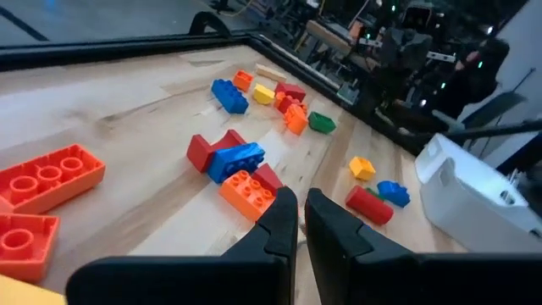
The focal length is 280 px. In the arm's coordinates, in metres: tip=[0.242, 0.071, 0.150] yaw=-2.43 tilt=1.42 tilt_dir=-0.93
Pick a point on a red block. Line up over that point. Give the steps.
Red block: pixel (367, 204)
Where the gripper would land: below the picture
Offset right in the picture ≈ 0.187 m
Offset up in the picture ≈ 0.210 m
Picture right, in the arm's axes = (cos(yaw), sin(yaw)) = (cos(-2.43), sin(-2.43)) = (-0.757, -0.653)
Picture up, in the arm's axes = (-sin(yaw), cos(yaw)) = (0.653, -0.757)
Move = offset right × picture right + offset up × picture up = 0.187 × (-0.757, -0.653) + 0.210 × (0.653, -0.757) = (-0.004, -0.281) m
New position = tip + move = (0.242, 0.071) + (-0.004, -0.281) = (0.238, -0.210) m
Length of the move = √((-0.004)² + (-0.281)²) = 0.281 m
Lined up to begin with (within 0.02 m)? 0.281 ≥ 0.02, so no
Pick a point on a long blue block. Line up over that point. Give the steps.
Long blue block: pixel (238, 158)
Where the gripper would land: below the picture
Offset right in the picture ≈ -0.007 m
Offset up in the picture ≈ 0.174 m
Picture right, in the arm's axes = (cos(yaw), sin(yaw)) = (cos(-2.43), sin(-2.43)) = (-0.757, -0.653)
Picture up, in the arm's axes = (-sin(yaw), cos(yaw)) = (0.653, -0.757)
Move = offset right × picture right + offset up × picture up = -0.007 × (-0.757, -0.653) + 0.174 × (0.653, -0.757) = (0.119, -0.127) m
New position = tip + move = (0.242, 0.071) + (0.119, -0.127) = (0.361, -0.056) m
Length of the move = √(0.119² + (-0.127)²) = 0.174 m
Lined up to begin with (within 0.02 m)? 0.174 ≥ 0.02, so no
